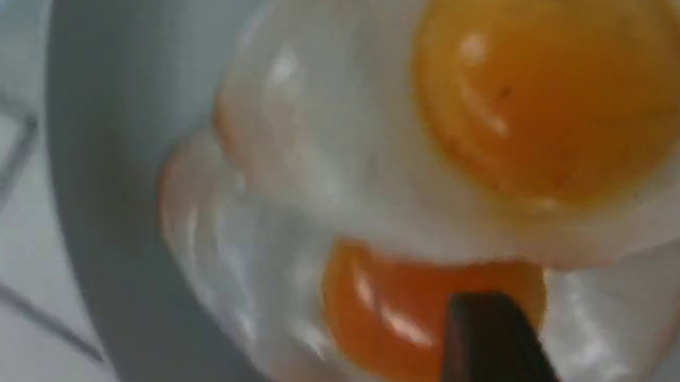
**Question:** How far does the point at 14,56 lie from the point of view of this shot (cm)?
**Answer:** 19.2 centimeters

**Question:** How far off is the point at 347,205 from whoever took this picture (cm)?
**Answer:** 15.9 centimeters

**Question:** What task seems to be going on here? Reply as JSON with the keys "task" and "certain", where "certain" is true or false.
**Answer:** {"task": "handling or serving fried eggs", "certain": false}

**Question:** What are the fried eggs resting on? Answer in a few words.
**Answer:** A grey, round-edged dish

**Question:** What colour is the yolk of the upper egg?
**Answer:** The upper egg's yolk is yellow-orange.

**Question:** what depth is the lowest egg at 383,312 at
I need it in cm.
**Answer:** 16.4 centimeters

